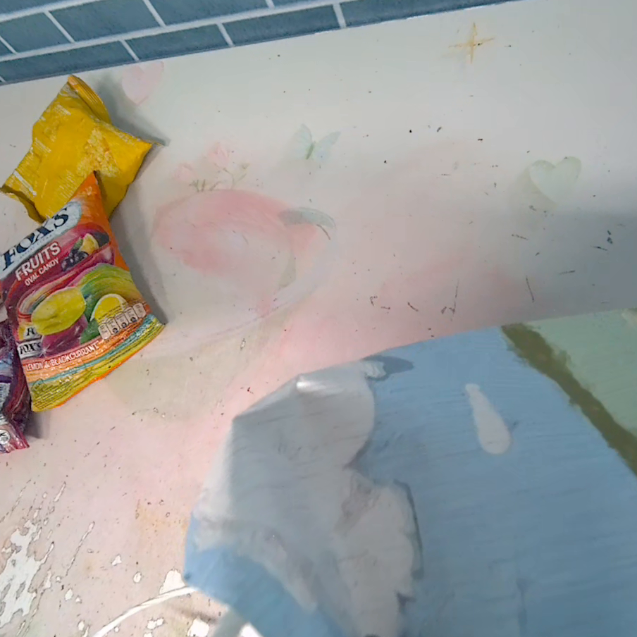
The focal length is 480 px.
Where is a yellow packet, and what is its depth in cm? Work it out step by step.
Position in the image: (78, 146)
Opposite edges: (35, 221), (110, 117)
Size in the image = √((110 − 35)² + (221 − 117)²) = 128 px
True size ≈ 11.7 cm
Distance = focal length × true size / size in the image = 480 × 11.7 / 128 = 43.9 cm
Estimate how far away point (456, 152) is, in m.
0.364
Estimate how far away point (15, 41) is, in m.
0.529
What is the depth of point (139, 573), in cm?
35.6
